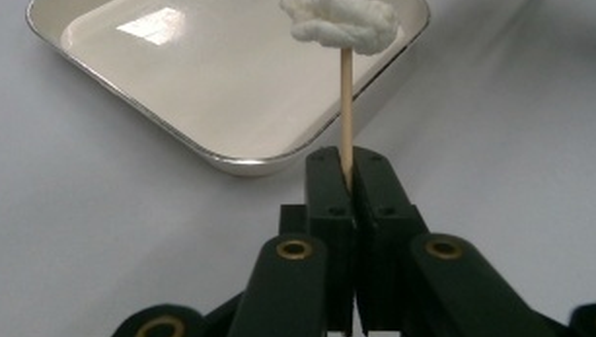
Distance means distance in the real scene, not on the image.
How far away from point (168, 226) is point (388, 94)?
0.116 m

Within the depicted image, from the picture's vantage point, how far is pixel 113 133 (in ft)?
0.560

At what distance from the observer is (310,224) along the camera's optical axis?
0.256 ft

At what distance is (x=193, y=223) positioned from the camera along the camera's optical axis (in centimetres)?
15.1

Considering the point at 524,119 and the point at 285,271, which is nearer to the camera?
the point at 285,271

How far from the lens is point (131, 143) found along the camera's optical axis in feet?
0.554

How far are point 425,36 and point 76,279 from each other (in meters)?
0.201

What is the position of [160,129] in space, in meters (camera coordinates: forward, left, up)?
(0.174, 0.057, 0.016)

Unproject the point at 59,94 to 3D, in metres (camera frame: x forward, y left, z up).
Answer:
(0.181, 0.103, 0.032)

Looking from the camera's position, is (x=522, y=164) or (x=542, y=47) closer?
(x=522, y=164)

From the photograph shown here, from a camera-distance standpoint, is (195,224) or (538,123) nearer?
(195,224)

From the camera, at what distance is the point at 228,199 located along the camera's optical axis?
0.517 ft

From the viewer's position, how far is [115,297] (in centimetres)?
13.3

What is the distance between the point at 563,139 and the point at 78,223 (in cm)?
20.5

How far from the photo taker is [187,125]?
174mm

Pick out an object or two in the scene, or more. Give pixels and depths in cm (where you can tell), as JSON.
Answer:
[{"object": "white square tray", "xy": [195, 67], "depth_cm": 19.5}, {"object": "thin wooden skewer", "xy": [347, 78]}]

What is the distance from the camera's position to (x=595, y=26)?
0.249 m

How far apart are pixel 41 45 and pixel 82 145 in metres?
0.069
